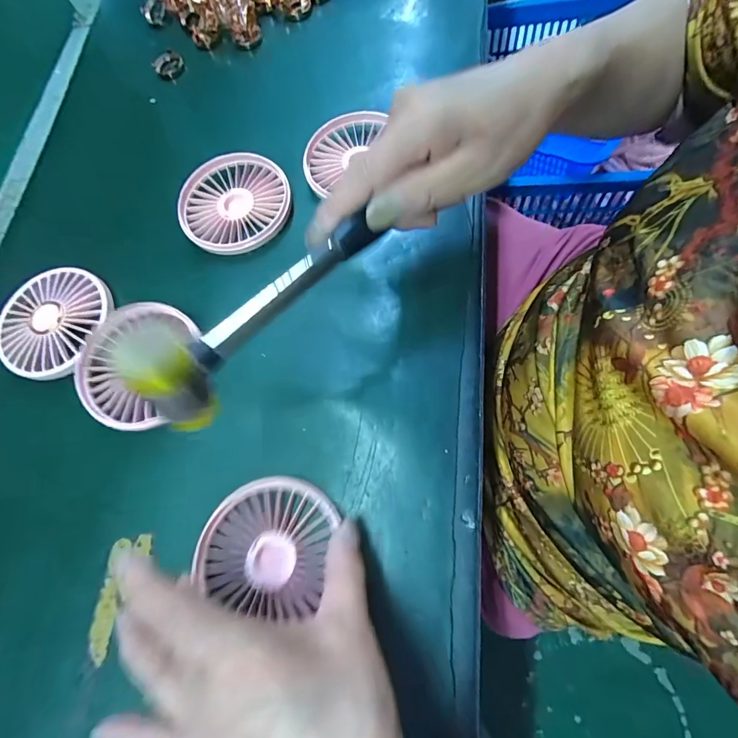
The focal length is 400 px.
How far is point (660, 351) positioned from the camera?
7.81 inches

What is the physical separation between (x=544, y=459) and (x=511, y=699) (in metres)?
0.797

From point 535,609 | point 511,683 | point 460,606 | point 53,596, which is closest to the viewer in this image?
point 460,606

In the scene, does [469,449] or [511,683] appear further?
[511,683]

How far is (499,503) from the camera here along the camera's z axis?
37.4 cm

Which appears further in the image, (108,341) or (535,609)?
(535,609)

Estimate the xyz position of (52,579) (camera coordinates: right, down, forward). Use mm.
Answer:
(-199, 132, 259)

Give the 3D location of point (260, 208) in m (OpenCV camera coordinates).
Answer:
(-0.085, -0.126, 0.315)

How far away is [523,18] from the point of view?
84.0cm

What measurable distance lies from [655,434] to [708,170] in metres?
0.138

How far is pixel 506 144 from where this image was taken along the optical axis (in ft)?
0.617

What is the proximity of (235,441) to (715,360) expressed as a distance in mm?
263

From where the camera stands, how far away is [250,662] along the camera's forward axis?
0.164 m

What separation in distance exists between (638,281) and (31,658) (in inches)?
16.38

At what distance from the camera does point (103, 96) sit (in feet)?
1.187

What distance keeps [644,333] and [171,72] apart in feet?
1.491

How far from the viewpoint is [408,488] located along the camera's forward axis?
0.813 ft

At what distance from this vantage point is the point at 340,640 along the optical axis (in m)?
0.180

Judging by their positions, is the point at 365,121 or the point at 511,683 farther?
the point at 511,683

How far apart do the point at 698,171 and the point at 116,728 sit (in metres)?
0.399

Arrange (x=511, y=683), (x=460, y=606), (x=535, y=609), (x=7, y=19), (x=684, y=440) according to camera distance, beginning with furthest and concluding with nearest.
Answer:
(x=511, y=683) → (x=7, y=19) → (x=535, y=609) → (x=460, y=606) → (x=684, y=440)

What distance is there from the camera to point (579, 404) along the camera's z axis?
0.784 ft

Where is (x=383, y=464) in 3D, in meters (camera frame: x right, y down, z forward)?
(0.009, 0.060, 0.253)
